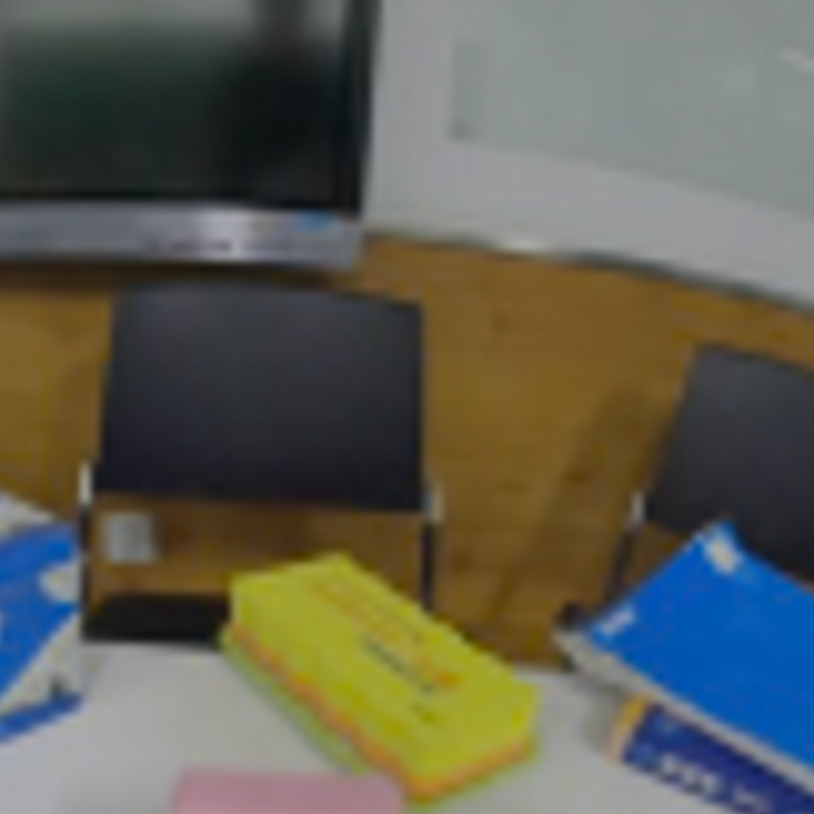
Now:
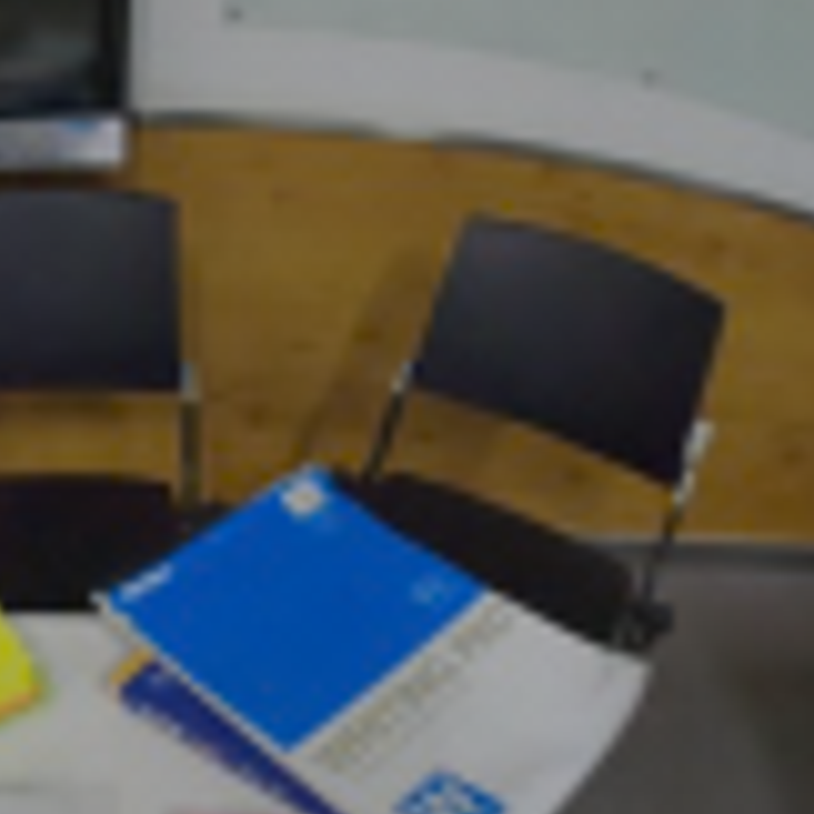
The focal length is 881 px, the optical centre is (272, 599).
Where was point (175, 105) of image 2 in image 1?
[402, 218]
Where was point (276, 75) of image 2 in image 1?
[498, 196]
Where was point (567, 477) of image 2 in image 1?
hidden
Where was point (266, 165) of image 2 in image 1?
[487, 289]
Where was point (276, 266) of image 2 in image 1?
[491, 398]
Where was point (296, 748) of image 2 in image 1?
out of view
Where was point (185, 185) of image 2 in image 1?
[406, 305]
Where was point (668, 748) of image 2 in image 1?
out of view
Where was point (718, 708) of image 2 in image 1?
out of view
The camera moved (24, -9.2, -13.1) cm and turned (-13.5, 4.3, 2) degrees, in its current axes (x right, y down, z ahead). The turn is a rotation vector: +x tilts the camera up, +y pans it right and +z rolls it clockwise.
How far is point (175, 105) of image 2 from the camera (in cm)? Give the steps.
Match in image 1: (402, 218)
Lens distortion: too large to triangulate
Estimated depth ~ 127.0 cm
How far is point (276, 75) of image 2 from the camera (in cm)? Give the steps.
Match in image 1: (498, 196)
Lens distortion: too large to triangulate
Estimated depth ~ 124.7 cm
